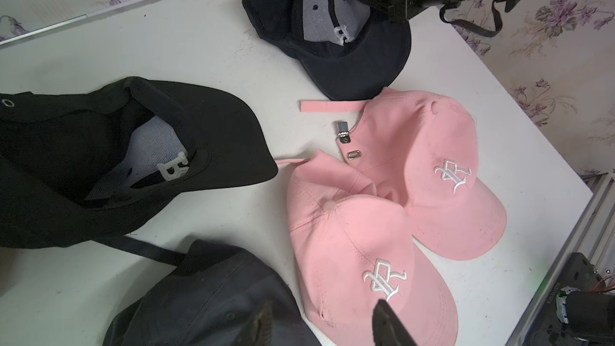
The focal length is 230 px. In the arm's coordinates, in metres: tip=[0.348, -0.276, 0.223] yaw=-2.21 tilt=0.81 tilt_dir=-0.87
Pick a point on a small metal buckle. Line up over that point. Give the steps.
Small metal buckle: pixel (344, 132)
Where the gripper would land: (285, 277)
Error right in the image ≈ 0.079 m
Error up in the image ≈ 0.198 m
Image right, in the arm's axes = (cos(yaw), sin(yaw)) = (cos(-2.21), sin(-2.21)) = (-0.597, -0.803)
Image up, in the arm's axes = (-sin(yaw), cos(yaw)) = (0.803, -0.597)
Move = error right · image right + error up · image up = 0.079 · (-0.597, -0.803) + 0.198 · (0.803, -0.597) = (0.112, -0.182) m
Target = tip + move = (0.348, -0.276) + (0.112, -0.182) = (0.460, -0.458) m
Length of the move = √(0.112² + (-0.182)²) = 0.214 m
Already lined up (within 0.02 m)? 0.214 ≥ 0.02, so no
